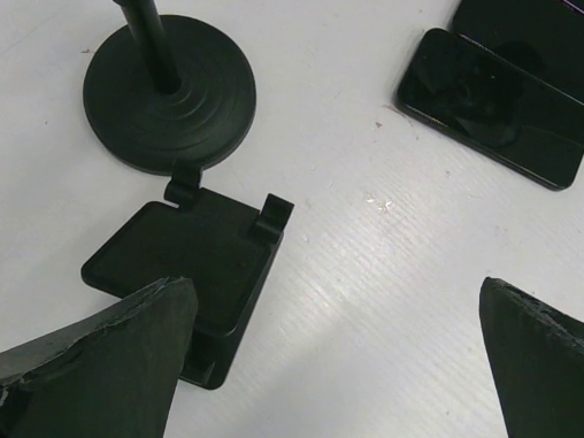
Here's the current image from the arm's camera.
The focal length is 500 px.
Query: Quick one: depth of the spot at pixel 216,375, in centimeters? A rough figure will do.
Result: 31 centimeters
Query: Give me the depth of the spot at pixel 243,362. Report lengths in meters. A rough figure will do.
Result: 0.32 meters
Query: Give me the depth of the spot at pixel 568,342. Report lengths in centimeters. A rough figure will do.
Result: 9 centimeters
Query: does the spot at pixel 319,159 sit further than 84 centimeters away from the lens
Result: no
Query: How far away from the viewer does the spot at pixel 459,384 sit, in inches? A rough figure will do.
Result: 13 inches
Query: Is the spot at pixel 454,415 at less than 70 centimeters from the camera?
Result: yes
